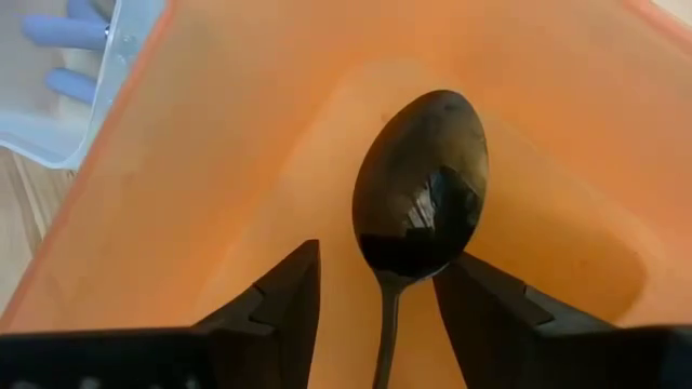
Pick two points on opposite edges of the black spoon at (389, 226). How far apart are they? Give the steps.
Real size ≈ 3.0 cm
Edge pixels: (352, 206), (454, 260)
Size in pixels = √((454 − 352)² + (260 − 206)²) = 115 px
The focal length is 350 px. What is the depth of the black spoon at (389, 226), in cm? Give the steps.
Distance from the camera = focal length × real size / size in pixels = 350 × 3.0 / 115 = 9.1 cm
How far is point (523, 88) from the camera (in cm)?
11.8
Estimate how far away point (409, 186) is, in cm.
8.6
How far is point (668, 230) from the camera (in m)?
0.100
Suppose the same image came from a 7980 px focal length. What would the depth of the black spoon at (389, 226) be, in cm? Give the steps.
Distance from the camera = focal length × real size / size in pixels = 7980 × 3.0 / 115 = 208.2 cm
